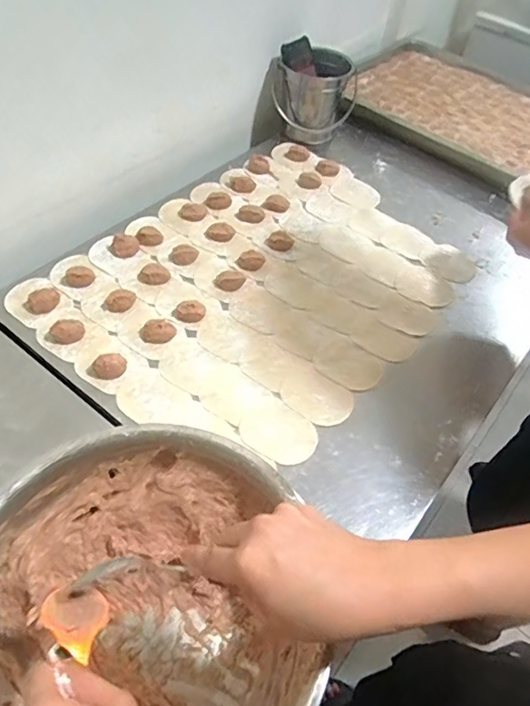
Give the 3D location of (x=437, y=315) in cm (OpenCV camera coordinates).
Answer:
(25.2, -5.5, 77.9)

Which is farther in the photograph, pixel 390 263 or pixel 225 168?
pixel 225 168

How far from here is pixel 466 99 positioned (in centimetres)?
118.1

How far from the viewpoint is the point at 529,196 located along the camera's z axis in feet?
2.31

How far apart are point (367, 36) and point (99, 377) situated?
3.522 feet

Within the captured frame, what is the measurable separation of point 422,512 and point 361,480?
0.235 ft

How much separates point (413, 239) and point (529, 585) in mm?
670

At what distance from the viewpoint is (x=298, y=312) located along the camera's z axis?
755mm

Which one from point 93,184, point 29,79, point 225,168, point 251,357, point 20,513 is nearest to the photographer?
point 20,513

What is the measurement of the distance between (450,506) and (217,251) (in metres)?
1.07

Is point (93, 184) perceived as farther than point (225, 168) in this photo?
No

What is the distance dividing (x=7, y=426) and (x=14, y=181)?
15.00 inches

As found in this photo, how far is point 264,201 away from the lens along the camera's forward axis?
2.924ft

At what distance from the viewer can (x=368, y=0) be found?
47.41 inches

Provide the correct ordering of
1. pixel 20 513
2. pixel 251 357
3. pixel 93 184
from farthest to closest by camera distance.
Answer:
pixel 93 184 > pixel 251 357 > pixel 20 513

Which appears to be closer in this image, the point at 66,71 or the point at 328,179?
the point at 66,71

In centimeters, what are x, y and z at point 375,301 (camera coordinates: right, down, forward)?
(16.1, -7.5, 78.4)

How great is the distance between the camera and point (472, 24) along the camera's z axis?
146.0 centimetres

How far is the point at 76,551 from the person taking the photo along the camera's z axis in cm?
47.3

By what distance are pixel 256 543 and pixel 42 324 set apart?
1.681 feet

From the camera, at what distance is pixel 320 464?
605 millimetres

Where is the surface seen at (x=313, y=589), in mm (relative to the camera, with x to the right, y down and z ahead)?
(26, 129, 291)

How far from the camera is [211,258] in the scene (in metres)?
0.82
